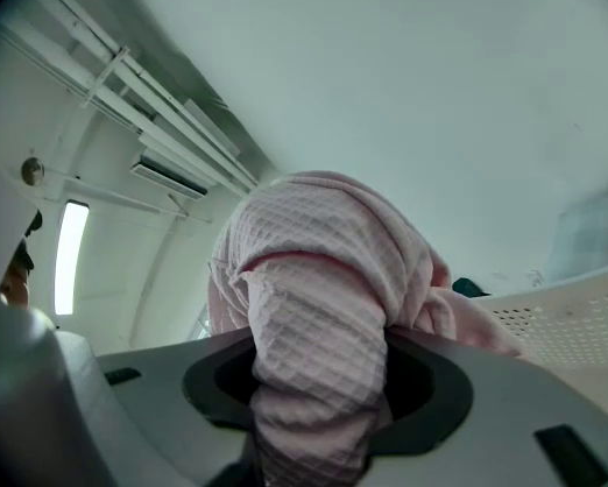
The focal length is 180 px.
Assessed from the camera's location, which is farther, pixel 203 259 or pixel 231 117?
pixel 203 259

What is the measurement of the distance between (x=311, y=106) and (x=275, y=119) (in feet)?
1.361

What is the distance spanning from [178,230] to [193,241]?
0.400 metres

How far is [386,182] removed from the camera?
77.7cm

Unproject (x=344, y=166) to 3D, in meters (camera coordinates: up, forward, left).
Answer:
(0.446, 0.936, -0.224)

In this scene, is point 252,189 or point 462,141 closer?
point 462,141

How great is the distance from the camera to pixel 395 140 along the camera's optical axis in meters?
0.494

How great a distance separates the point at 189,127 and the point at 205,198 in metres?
1.472

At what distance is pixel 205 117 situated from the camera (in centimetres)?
127.5

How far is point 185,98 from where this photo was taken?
1068 millimetres

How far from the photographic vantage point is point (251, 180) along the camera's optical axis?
2.175 m

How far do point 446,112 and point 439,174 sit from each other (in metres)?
0.249

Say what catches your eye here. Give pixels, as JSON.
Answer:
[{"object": "white basket", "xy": [603, 310]}]

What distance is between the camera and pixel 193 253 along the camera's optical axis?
8.232 feet

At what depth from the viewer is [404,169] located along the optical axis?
1.960 ft

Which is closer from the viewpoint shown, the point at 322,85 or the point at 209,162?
the point at 322,85

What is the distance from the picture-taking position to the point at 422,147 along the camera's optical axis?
0.435m

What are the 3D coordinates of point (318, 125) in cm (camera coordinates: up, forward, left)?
(55.4, 72.4, -5.6)
